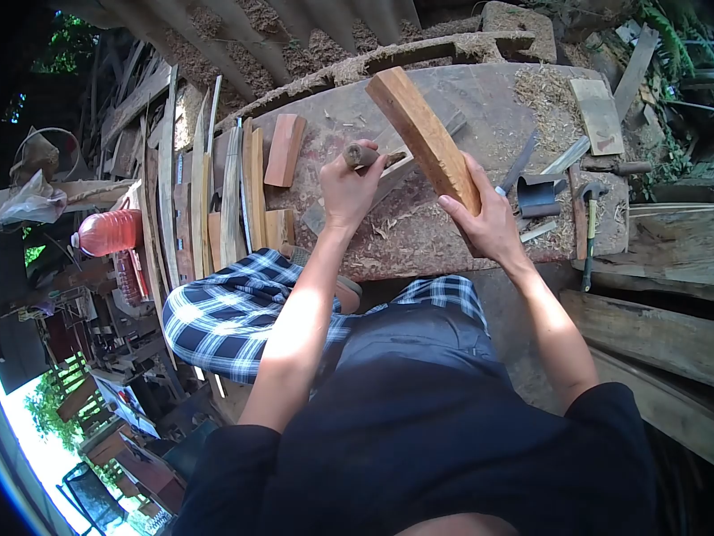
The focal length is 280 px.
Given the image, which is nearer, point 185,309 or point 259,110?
point 185,309

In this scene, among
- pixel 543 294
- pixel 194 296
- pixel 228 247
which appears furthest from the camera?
pixel 228 247

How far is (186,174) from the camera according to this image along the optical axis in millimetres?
729

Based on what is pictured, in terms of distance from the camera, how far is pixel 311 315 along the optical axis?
1.073 feet

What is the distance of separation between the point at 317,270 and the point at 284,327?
8.3 centimetres

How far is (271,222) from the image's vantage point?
0.648m

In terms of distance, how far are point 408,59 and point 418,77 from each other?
0.561 ft

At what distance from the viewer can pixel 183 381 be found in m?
1.676

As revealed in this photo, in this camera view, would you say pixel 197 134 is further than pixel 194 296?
Yes

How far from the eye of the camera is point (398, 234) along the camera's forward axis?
60.9 centimetres

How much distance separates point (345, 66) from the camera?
1.899 ft

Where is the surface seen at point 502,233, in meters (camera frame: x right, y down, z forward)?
(0.176, -0.043, 0.301)

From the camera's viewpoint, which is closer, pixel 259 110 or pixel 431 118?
pixel 431 118

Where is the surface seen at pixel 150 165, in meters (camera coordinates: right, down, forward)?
(-0.780, -0.382, 0.758)

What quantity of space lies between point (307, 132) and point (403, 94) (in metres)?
0.380

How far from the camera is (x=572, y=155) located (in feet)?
1.410

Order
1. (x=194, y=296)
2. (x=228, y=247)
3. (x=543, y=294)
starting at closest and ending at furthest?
(x=543, y=294) < (x=194, y=296) < (x=228, y=247)

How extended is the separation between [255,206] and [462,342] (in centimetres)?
56.2

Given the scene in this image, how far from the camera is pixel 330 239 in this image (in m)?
0.346

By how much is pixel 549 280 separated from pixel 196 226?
1448 mm

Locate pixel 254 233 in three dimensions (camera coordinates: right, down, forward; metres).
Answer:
(-0.268, -0.090, 0.677)

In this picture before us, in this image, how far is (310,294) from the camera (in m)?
0.335

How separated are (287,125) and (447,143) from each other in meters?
0.416
